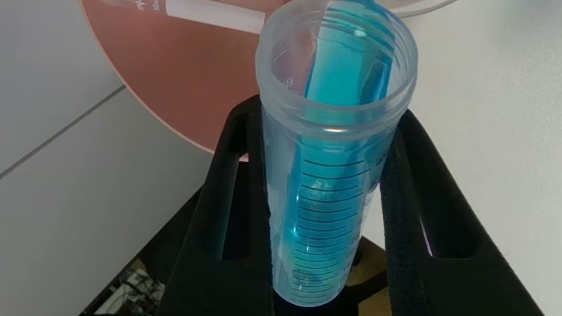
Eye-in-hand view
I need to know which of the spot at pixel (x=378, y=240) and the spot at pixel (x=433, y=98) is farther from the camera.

the spot at pixel (x=378, y=240)

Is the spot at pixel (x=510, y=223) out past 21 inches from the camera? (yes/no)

no

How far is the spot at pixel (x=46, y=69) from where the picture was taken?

13.8 inches

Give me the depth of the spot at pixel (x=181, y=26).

11.3 inches

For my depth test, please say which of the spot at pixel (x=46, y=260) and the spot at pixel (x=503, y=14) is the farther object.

the spot at pixel (x=46, y=260)

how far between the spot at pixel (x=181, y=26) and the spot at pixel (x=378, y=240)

8.6 inches

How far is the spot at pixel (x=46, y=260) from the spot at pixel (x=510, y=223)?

17.2 inches

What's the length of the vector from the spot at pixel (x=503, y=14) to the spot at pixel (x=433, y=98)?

2.5 inches

